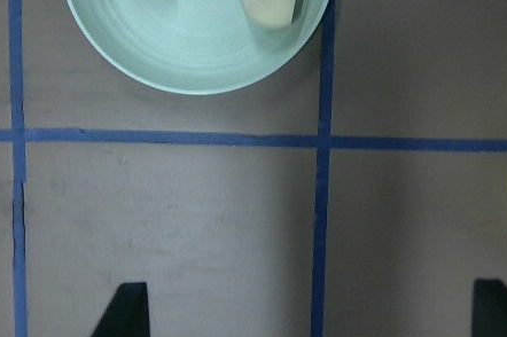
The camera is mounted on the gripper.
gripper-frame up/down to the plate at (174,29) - 8.7 cm up.
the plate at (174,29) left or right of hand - Left.
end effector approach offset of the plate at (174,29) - 25.8 cm.
